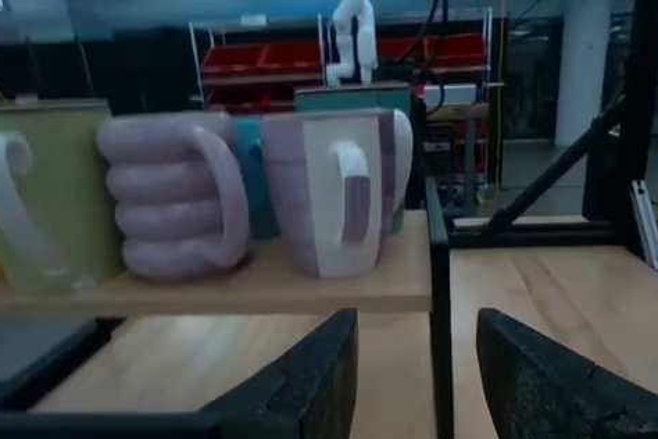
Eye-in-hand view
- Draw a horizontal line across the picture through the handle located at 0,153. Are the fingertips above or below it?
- Below.
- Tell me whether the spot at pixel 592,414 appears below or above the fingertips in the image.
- Below.
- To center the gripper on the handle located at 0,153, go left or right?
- Left.
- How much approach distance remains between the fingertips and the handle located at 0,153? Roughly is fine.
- 15 centimeters.
